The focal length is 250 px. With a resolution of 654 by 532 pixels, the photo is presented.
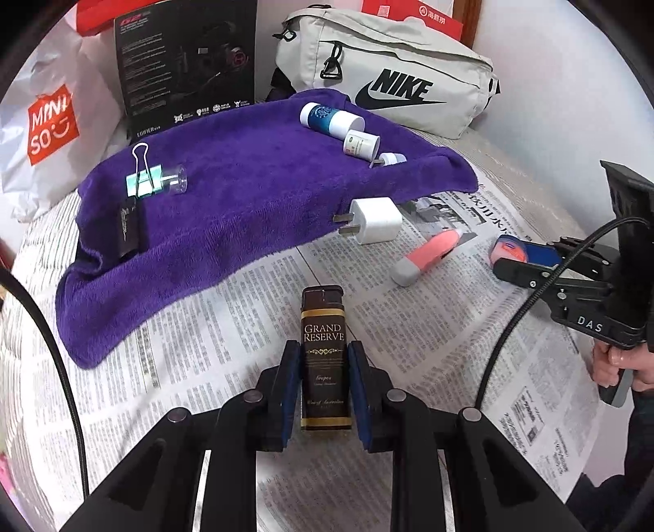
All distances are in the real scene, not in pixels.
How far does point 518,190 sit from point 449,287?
28.7cm

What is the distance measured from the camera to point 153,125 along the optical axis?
26.2 cm

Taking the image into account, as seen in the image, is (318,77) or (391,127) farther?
(318,77)

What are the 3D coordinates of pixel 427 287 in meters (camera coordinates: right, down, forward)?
(0.070, 0.002, 0.160)

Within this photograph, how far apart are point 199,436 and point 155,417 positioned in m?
0.064

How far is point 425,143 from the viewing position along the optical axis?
0.220 meters

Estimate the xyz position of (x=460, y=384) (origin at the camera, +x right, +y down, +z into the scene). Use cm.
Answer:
(7.7, 5.7, 11.9)

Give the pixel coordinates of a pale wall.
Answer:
(543, 69)

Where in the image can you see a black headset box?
(184,66)

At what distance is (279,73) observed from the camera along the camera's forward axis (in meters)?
0.344

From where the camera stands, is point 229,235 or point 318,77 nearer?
point 229,235

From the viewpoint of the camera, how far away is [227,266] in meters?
0.145

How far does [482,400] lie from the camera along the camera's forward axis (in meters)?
0.114

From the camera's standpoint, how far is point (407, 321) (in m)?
0.144

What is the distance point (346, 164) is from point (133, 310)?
0.222 metres

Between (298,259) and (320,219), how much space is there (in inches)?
1.20

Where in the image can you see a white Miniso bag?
(49, 131)

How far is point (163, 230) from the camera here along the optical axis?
0.164m

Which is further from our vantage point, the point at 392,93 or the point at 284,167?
the point at 392,93

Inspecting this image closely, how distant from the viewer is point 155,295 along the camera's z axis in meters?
0.125
